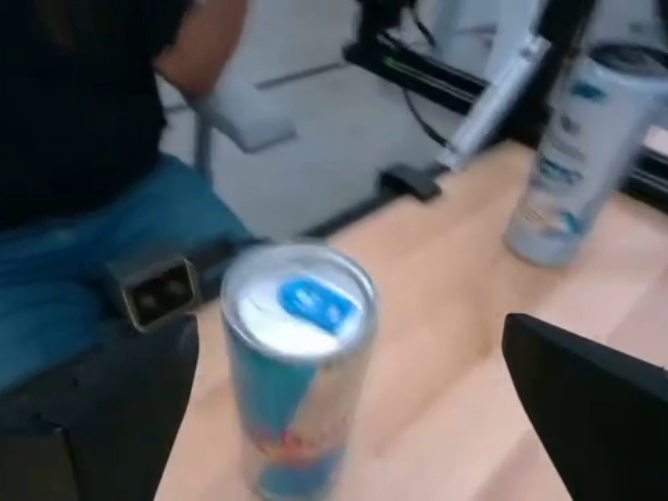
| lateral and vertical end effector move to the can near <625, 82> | Right 17 centimetres; up 6 centimetres |
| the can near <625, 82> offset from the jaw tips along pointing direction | 19 centimetres |
